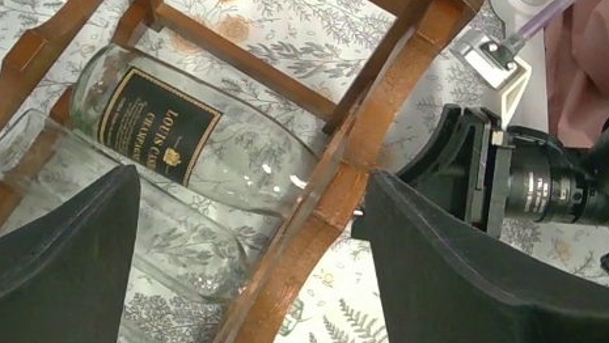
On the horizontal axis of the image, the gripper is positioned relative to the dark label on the right.
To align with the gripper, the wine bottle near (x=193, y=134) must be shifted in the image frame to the right.
